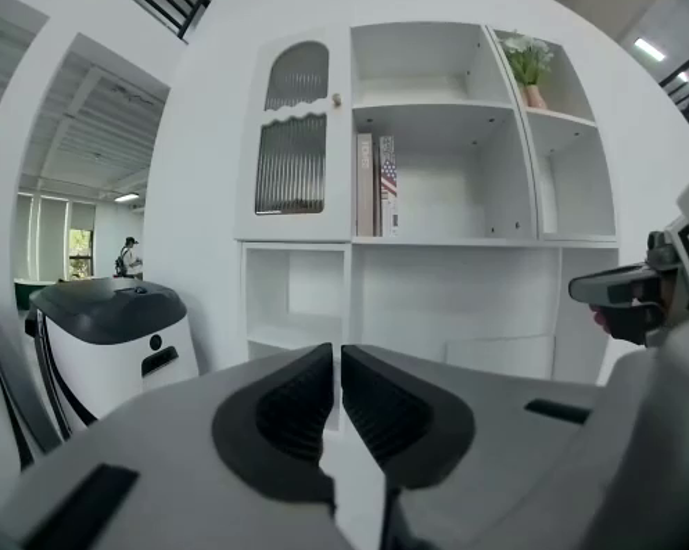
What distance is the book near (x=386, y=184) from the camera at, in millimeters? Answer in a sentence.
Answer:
The book near (x=386, y=184) lies at roughly 448 millimeters from the camera.
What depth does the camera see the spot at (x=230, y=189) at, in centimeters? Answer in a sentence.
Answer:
The spot at (x=230, y=189) is at a depth of 74 centimeters.
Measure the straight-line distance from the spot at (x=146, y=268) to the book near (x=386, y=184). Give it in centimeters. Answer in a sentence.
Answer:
The distance of the spot at (x=146, y=268) from the book near (x=386, y=184) is about 136 centimeters.
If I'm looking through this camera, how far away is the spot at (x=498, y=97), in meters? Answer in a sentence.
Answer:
The z-distance from the camera to the spot at (x=498, y=97) is 0.35 meters.
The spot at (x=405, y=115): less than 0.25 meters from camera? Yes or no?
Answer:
No.
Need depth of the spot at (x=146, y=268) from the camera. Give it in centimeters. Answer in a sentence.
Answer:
The range from the camera to the spot at (x=146, y=268) is 94 centimeters.
